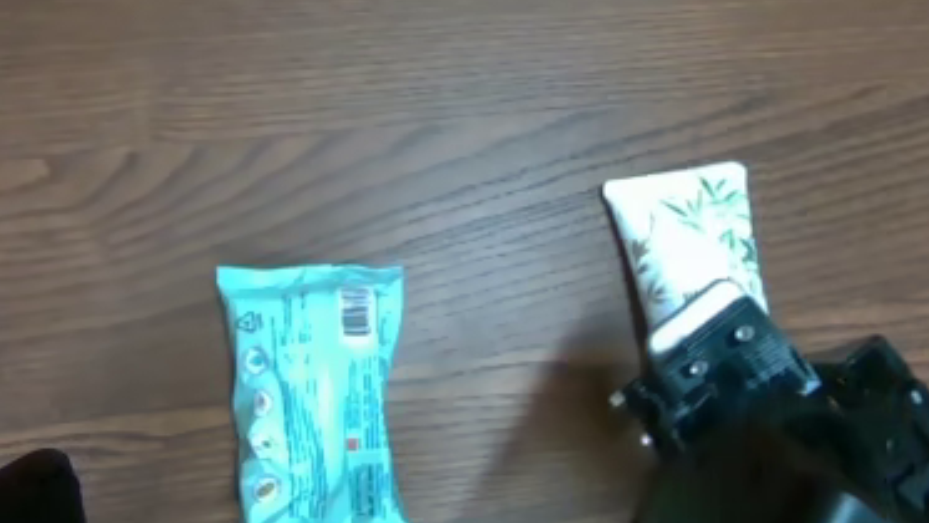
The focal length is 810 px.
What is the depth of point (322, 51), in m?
0.409
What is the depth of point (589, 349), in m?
0.405
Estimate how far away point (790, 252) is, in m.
0.435
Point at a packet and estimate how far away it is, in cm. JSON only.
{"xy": [315, 317], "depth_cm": 36.7}
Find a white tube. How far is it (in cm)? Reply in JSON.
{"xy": [678, 210], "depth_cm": 42.0}
